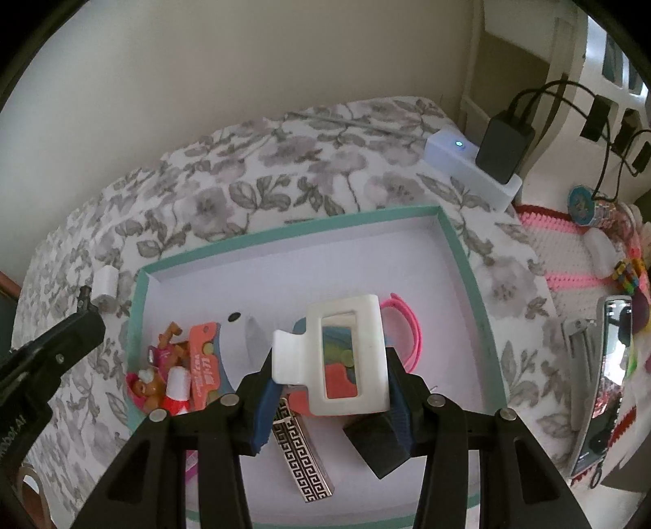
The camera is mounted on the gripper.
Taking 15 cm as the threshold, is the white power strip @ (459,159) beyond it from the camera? Yes.
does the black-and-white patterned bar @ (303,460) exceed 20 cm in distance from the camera No.
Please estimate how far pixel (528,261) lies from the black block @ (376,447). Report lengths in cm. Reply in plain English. The direct distance between pixel (528,261) and the black block @ (376,447) works out to 21.6 cm.
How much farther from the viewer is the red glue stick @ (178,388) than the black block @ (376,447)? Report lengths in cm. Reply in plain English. Taking the black block @ (376,447) as the reference, the red glue stick @ (178,388) is farther away by 2.6 cm.
